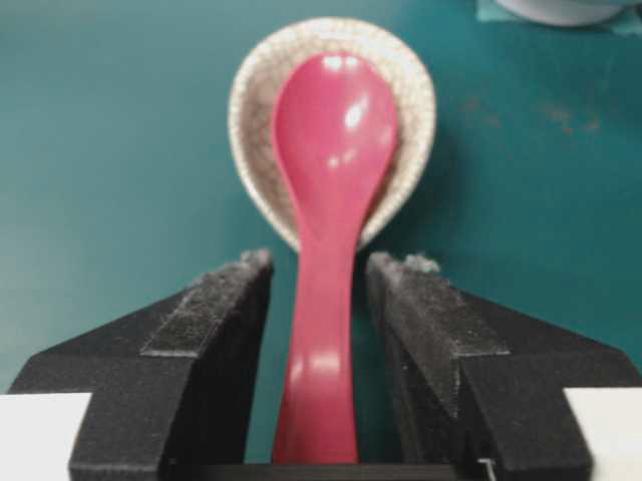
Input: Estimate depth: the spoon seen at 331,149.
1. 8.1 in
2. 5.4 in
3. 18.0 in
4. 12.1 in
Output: 1.
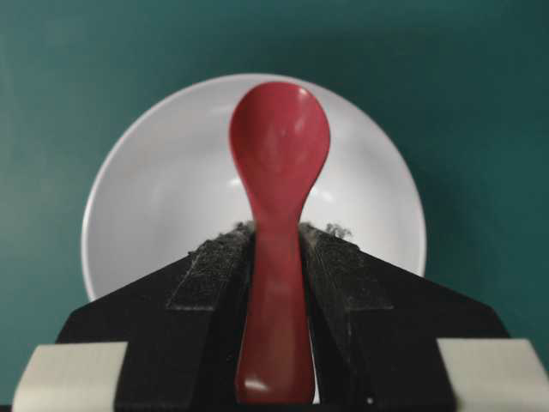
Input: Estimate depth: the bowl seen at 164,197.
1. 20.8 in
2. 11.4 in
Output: 2.
